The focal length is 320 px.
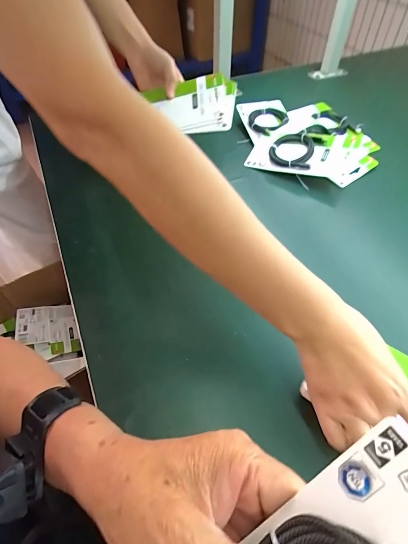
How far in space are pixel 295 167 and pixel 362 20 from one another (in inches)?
19.91

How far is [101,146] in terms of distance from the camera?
236 millimetres

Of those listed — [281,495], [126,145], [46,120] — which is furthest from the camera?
[46,120]

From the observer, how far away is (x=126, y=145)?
22.7 cm

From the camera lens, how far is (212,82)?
20.98 inches

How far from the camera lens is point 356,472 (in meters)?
0.150

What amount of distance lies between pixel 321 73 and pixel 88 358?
35.41 inches

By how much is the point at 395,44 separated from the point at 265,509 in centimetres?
97.8

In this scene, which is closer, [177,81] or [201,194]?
[201,194]

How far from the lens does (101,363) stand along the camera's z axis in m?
0.351

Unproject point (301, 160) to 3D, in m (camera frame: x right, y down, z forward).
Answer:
(0.164, -0.189, 0.546)

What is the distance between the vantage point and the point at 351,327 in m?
0.259

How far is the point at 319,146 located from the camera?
553 mm

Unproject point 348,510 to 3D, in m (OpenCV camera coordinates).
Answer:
(0.066, 0.108, 0.146)

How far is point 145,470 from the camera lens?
177mm

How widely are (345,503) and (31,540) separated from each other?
32.1cm

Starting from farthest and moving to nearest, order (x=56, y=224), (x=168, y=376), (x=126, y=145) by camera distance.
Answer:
1. (x=56, y=224)
2. (x=168, y=376)
3. (x=126, y=145)

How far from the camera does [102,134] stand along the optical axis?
22.9 cm

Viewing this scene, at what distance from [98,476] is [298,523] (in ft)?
0.356

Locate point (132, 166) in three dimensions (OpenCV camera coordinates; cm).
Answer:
(-5.3, -7.7, 23.7)

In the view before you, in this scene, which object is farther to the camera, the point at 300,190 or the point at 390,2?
the point at 390,2

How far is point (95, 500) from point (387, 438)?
154 mm

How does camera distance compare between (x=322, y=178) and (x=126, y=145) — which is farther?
(x=322, y=178)
